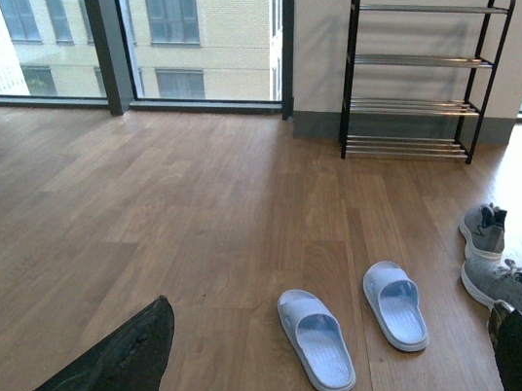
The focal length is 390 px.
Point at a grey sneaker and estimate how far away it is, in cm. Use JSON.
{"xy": [482, 226], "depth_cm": 89.9}
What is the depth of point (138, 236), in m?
1.00
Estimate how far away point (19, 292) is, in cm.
82.3
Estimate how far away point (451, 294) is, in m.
0.84
